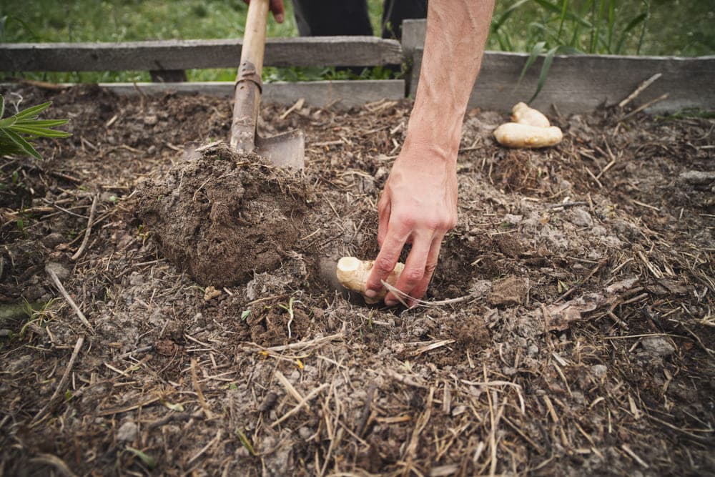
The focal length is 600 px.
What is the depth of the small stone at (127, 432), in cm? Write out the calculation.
Opposite edges: (117, 431), (139, 431)
Real span ≈ 2.4 cm
Span in pixels = 139 - 117 = 22 px
Distance from the camera = focal length × real span / span in pixels = 600 × 2.4 / 22 = 65.5 cm
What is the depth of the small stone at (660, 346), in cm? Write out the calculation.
Opposite edges: (641, 346), (675, 348)
Real span ≈ 4.2 cm
Span in pixels = √((675 - 641)² + (348 - 346)²) = 34 px
Distance from the camera = focal length × real span / span in pixels = 600 × 4.2 / 34 = 74.1 cm
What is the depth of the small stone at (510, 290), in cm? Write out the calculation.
Opposite edges: (487, 294), (528, 294)
Real span ≈ 5.4 cm
Span in pixels = 528 - 487 = 41 px
Distance from the camera = focal length × real span / span in pixels = 600 × 5.4 / 41 = 79.0 cm
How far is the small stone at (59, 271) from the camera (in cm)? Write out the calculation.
Opposite edges: (46, 263), (68, 276)
Real span ≈ 3.5 cm
Span in pixels = √((68 - 46)² + (276 - 263)²) = 26 px
Distance from the camera = focal length × real span / span in pixels = 600 × 3.5 / 26 = 80.8 cm
